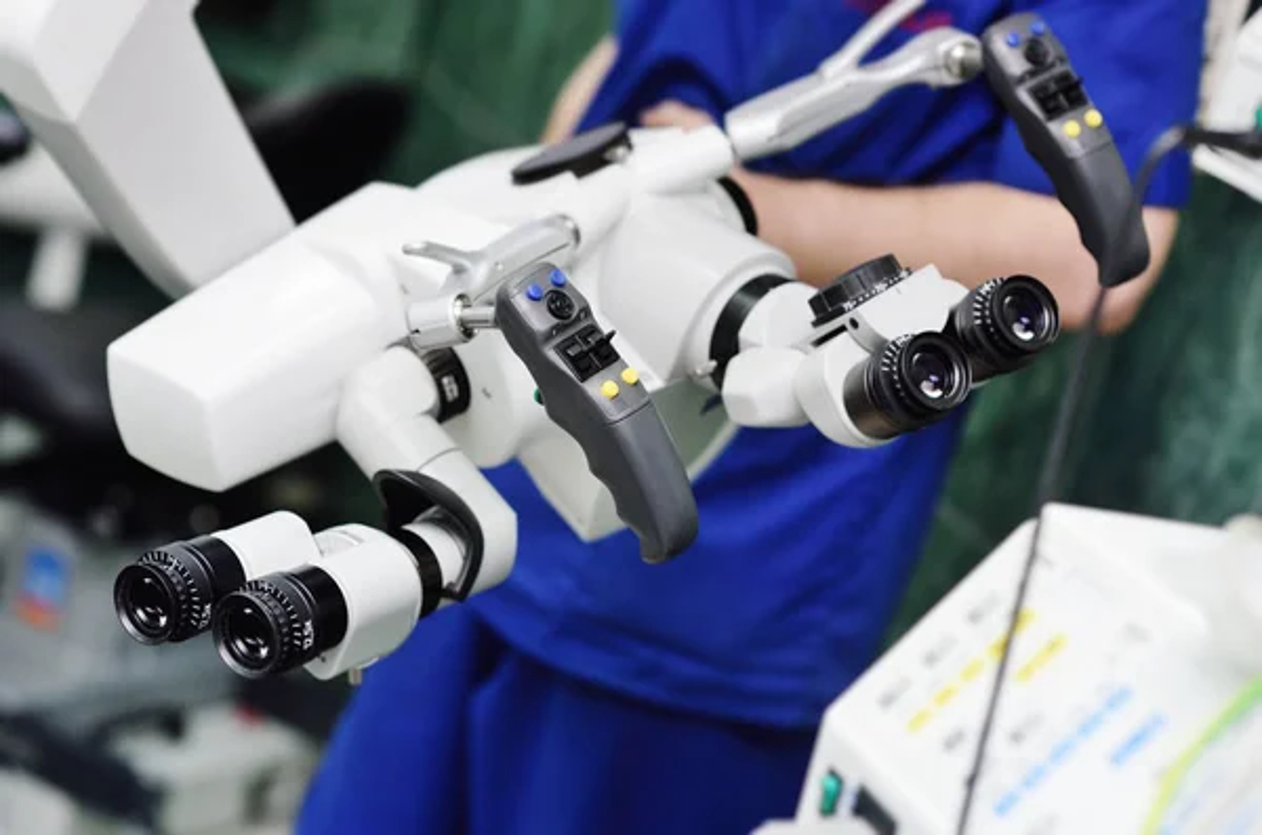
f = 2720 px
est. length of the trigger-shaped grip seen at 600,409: 0.5 feet
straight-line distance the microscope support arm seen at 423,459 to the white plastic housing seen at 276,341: 0.4 feet
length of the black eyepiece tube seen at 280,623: 0.2 feet
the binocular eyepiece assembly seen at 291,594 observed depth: 4.5 feet
